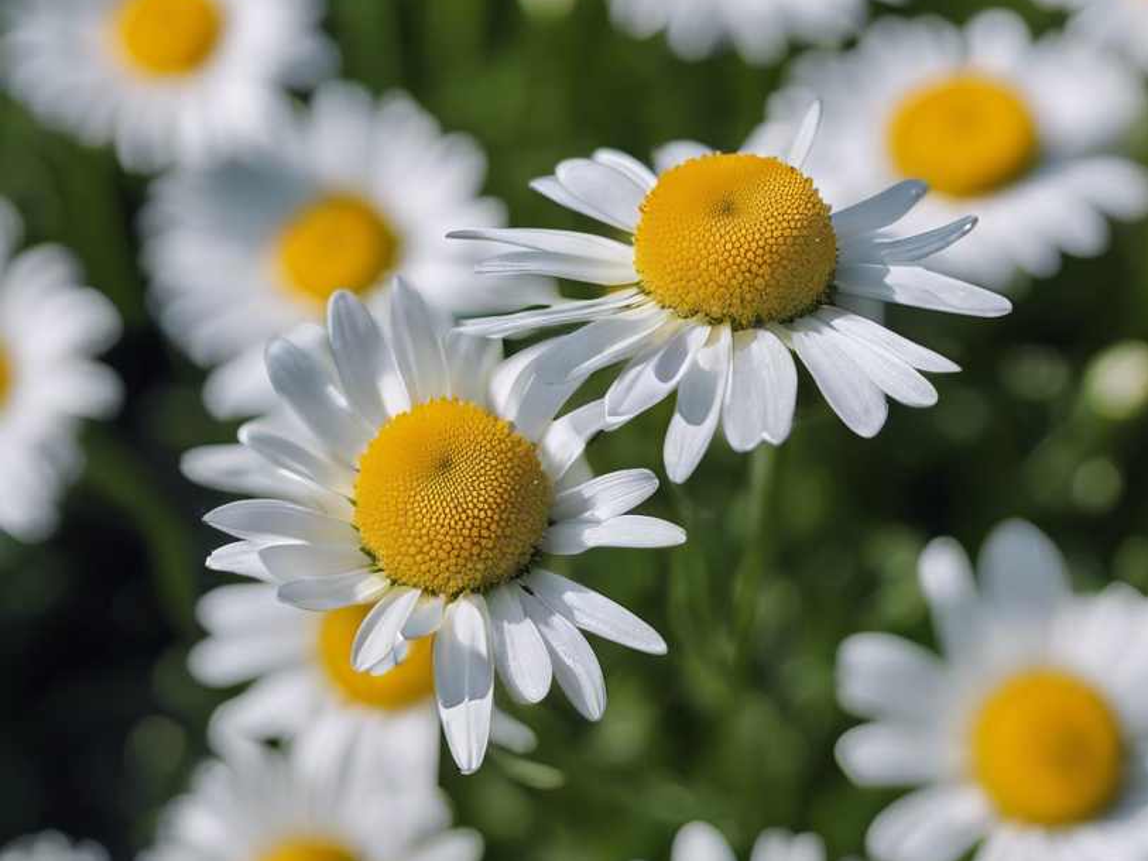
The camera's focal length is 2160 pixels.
longest dimension the daisy flower at <733, 291>
Round it. Tell me briefly.
Answer:
I'd put the daisy flower at <733, 291> at 0.04 meters.
Measure the daisy flower at <733, 291> to the yellow disc floret at <452, 498>, straight line. Round it. Tell me briefly.
Answer:
I'd say 0.03 meters.
I want to know how far the yellow disc floret at <452, 498> is from the camera. Round it. Tell me briefly.
Answer:
I'd estimate 0.18 meters.
